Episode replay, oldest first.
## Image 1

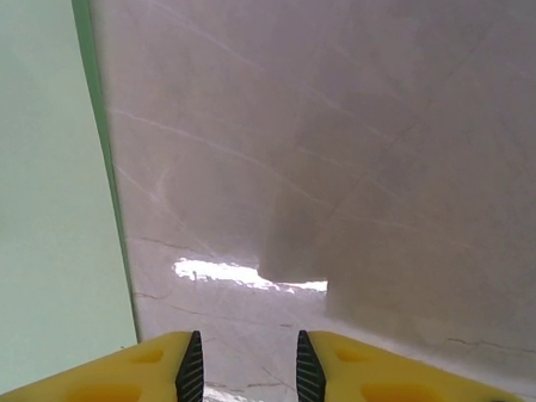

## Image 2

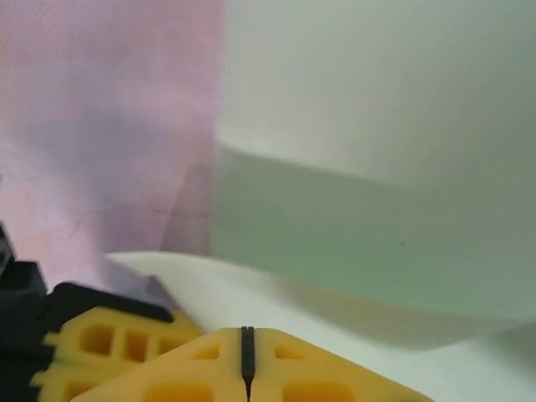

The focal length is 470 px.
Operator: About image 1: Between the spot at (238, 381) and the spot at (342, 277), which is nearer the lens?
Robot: the spot at (342, 277)
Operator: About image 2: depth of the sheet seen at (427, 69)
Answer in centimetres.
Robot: 8.8 cm
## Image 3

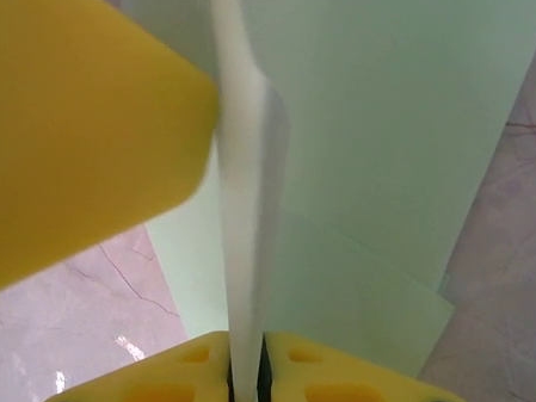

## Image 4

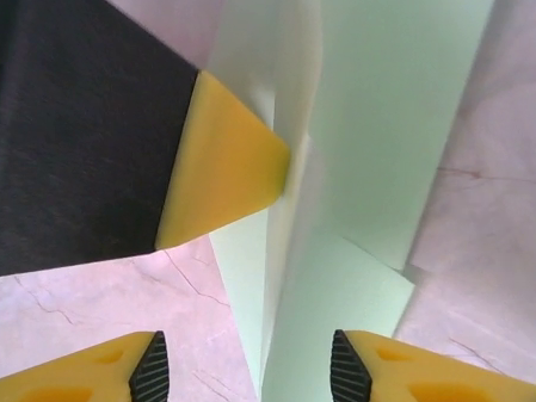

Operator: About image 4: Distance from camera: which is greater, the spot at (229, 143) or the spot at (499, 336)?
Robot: the spot at (499, 336)
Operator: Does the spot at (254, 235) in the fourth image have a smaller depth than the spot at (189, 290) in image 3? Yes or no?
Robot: no
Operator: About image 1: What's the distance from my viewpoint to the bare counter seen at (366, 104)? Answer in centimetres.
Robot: 8.3 cm
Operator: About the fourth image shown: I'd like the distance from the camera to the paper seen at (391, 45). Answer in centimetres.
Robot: 13.3 cm
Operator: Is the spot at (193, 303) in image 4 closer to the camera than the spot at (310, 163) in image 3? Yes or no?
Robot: no
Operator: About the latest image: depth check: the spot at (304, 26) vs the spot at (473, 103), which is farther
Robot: the spot at (304, 26)
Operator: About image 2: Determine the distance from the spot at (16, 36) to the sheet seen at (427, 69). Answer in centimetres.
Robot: 20.5 cm
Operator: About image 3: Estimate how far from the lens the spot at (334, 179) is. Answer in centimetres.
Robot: 9.4 cm
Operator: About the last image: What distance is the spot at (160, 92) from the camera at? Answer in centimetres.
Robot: 8.4 cm
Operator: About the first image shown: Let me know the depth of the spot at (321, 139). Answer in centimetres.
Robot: 8.8 cm
